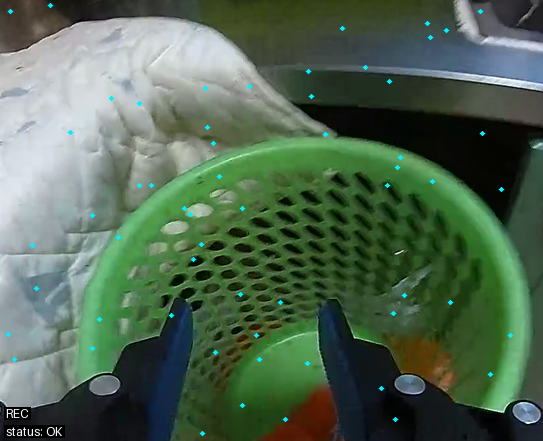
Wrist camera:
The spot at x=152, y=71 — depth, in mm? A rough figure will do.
310 mm
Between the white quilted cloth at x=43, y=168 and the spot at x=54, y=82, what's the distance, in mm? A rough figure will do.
141 mm
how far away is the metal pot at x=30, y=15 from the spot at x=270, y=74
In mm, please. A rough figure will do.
427 mm
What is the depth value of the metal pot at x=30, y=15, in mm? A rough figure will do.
455 mm
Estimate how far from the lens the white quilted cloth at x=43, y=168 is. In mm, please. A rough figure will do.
244 mm
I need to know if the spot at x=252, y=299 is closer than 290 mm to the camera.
no
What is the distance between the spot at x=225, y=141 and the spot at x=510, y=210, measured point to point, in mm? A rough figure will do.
257 mm
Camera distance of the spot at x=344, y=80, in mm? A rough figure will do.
273 mm
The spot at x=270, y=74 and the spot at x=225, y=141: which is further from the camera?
the spot at x=225, y=141
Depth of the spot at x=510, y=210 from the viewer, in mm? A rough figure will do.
306 mm
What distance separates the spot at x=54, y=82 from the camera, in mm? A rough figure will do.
332 mm
